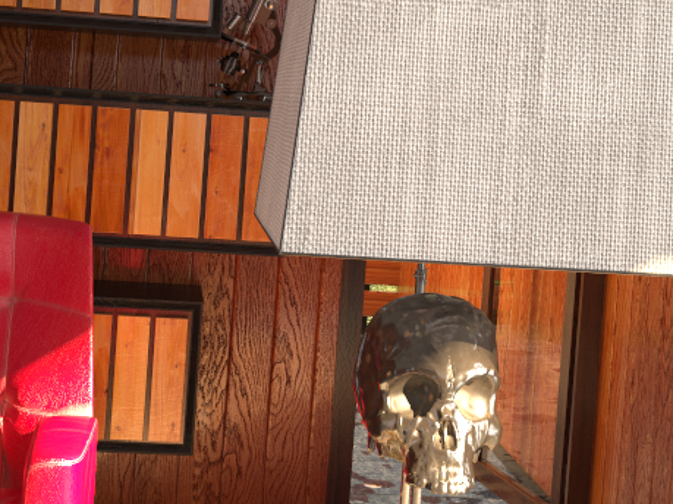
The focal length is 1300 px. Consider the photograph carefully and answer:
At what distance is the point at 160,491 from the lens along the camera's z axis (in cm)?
364

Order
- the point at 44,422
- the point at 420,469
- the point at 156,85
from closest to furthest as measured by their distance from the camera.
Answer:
the point at 420,469 < the point at 44,422 < the point at 156,85

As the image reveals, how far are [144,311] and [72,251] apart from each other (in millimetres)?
920

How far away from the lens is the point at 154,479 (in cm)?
363

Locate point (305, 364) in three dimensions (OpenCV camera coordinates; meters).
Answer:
(-0.09, 0.31, 3.64)

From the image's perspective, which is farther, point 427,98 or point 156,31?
point 156,31

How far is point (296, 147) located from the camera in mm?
931

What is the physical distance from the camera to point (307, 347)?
3.64 metres

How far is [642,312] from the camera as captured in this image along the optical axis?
340cm

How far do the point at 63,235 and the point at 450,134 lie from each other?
157cm

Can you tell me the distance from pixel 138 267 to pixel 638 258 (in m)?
2.70

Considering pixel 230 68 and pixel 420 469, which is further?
pixel 230 68

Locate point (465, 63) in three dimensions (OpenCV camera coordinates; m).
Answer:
(0.09, -0.14, 0.94)

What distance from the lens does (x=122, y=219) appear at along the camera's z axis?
10.6ft

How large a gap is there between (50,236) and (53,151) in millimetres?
840

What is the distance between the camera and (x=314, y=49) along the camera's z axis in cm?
93

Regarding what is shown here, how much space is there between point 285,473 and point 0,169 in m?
1.17

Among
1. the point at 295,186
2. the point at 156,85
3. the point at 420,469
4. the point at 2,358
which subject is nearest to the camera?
the point at 295,186

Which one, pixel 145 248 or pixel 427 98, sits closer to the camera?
pixel 427 98

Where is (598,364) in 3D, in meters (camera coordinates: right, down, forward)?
(0.74, 0.31, 3.73)

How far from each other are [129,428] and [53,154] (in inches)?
27.9

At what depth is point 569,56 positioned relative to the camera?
95cm

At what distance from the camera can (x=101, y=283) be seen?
3478mm
